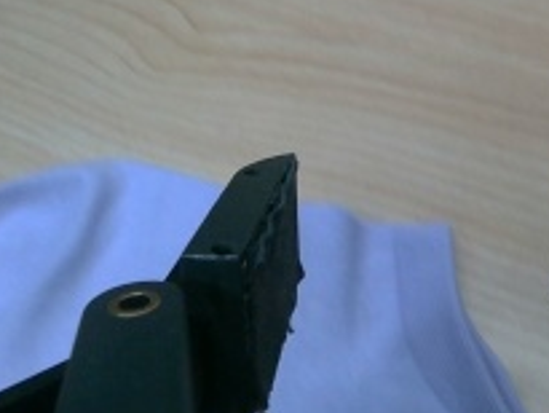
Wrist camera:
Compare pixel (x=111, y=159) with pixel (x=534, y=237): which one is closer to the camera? Pixel (x=534, y=237), I think.
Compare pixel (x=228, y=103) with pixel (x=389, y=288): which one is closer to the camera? Pixel (x=389, y=288), I think.
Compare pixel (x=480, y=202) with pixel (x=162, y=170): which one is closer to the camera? Pixel (x=480, y=202), I think.
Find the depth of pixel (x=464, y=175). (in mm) Approximately 178 mm.
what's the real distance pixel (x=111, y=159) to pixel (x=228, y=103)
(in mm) Just about 45 mm.
